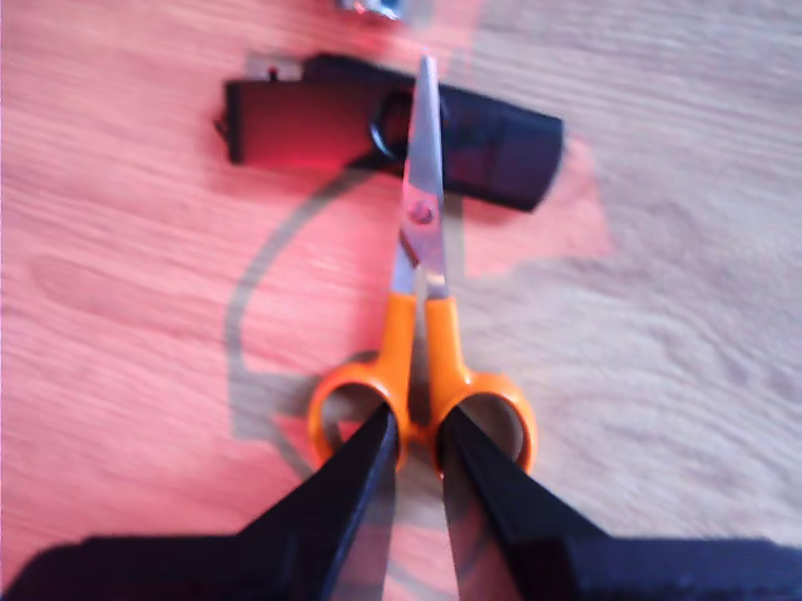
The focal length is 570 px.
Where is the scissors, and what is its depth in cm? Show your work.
Pixel: (419, 251)
Edge pixels: (422, 443), (430, 58)
Span in the image = √((430 - 422)² + (443 - 58)²) = 385 px
True span ≈ 8.5 cm
Distance from the camera = focal length × true span / span in the image = 570 × 8.5 / 385 = 12.6 cm
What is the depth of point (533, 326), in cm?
13.4
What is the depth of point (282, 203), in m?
0.136
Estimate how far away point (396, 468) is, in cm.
12.6
